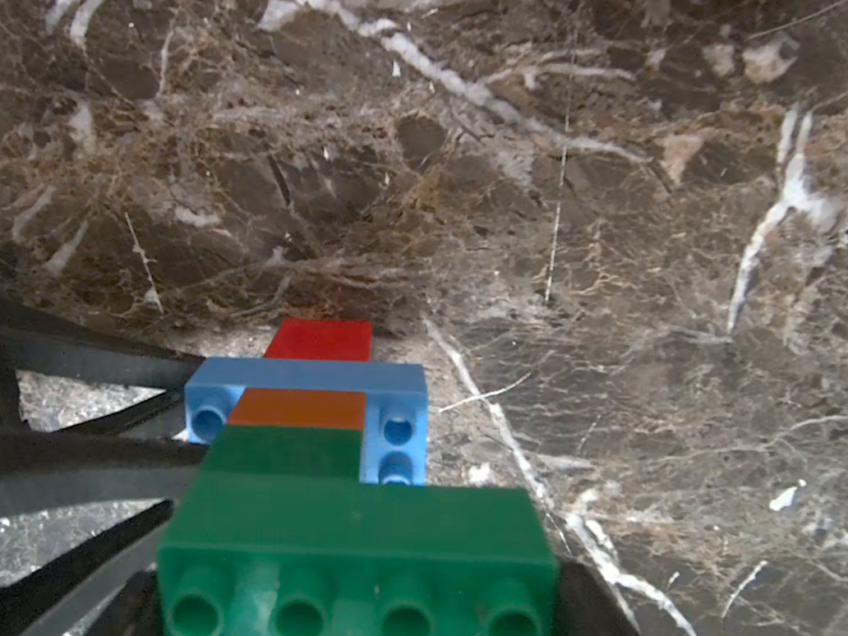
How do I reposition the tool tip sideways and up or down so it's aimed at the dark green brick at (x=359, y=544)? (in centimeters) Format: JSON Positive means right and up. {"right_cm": -0.1, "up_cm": 1.3}
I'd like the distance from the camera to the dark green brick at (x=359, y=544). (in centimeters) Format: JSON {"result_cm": 8.8}
